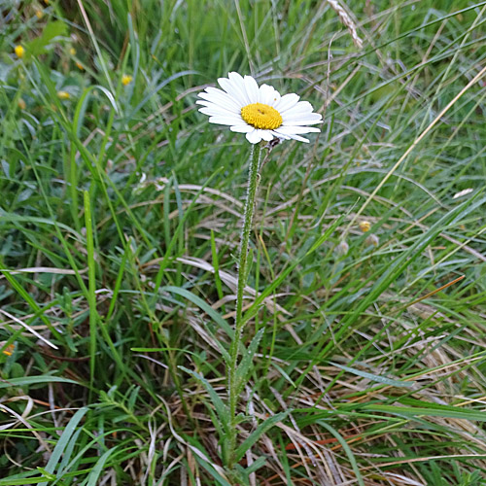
Input: please estimate depth for the serrated leaf at pixel (260, 433)
(Unit: millimeters)
Output: 321mm.
Input: What's the range from the camera to the white daisy? (Unit: millimeters)
Output: 299mm.
Input: Say how far the green stem at pixel (239, 298) is from the serrated leaf at pixel (260, 433). (Unit: millimeters)
Output: 60mm.
Input: Work out how far the green stem at pixel (239, 298) is from the camera's viewpoint. (Unit: millimeters)
Output: 302mm.
